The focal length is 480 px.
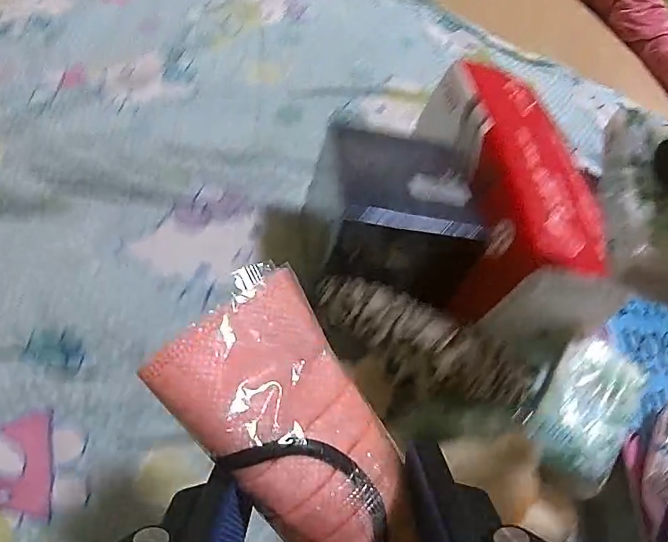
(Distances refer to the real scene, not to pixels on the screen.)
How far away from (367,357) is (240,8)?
1.117 ft

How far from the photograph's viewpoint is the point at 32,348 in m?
0.178

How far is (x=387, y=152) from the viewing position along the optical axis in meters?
0.241

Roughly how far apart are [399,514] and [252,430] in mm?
40

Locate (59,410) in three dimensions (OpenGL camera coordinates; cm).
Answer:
(-11.5, -5.5, -17.1)

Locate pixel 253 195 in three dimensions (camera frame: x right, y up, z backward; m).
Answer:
(-0.047, 0.045, -0.278)

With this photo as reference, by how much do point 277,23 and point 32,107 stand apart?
0.747 ft

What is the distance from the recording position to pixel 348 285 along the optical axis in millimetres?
220

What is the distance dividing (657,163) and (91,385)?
0.235 m

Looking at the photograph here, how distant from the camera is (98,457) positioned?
6.62 inches

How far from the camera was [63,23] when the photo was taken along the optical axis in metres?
0.303

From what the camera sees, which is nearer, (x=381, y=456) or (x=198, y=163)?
(x=381, y=456)

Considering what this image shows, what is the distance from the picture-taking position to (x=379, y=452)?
105mm

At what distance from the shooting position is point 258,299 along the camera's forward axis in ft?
0.338

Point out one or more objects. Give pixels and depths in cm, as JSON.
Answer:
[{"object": "pink roll", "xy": [284, 395], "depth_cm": 9.9}]

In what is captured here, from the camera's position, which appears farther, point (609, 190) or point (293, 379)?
point (609, 190)

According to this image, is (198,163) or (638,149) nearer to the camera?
(638,149)

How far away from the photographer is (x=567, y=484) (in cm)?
19.0
